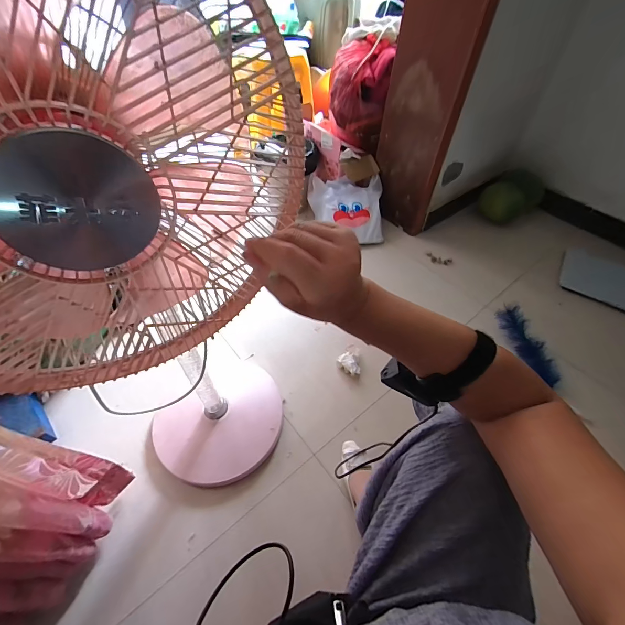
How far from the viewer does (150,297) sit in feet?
1.122

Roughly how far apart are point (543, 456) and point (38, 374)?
0.435 metres

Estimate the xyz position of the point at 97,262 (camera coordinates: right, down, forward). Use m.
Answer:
(-0.165, -0.038, 0.244)

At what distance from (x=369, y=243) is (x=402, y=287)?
0.877ft

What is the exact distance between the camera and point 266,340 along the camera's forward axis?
1023 mm

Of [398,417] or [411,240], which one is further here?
[411,240]

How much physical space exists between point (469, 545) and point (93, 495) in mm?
713

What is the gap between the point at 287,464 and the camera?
805 mm

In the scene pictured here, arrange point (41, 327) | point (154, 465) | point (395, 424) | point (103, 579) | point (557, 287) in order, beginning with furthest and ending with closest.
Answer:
1. point (557, 287)
2. point (395, 424)
3. point (154, 465)
4. point (103, 579)
5. point (41, 327)

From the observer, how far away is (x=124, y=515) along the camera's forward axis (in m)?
0.723

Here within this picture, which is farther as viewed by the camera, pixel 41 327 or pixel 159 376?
pixel 159 376

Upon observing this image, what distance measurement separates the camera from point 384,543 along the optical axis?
38.6 centimetres

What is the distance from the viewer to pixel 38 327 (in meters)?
0.257

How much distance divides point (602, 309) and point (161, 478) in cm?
177.6

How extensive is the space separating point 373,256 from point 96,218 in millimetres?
1336

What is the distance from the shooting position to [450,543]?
341 mm

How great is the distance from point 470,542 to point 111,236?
17.78 inches

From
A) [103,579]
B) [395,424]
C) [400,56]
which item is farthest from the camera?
[400,56]

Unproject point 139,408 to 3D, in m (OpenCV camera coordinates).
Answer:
(-0.497, 0.275, 0.914)

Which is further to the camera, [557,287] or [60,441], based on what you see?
[557,287]

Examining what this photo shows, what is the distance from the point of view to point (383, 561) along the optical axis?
1.271 ft

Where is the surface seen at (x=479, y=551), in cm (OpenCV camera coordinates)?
(17.8, 25.4, 33.9)

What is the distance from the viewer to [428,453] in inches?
14.86
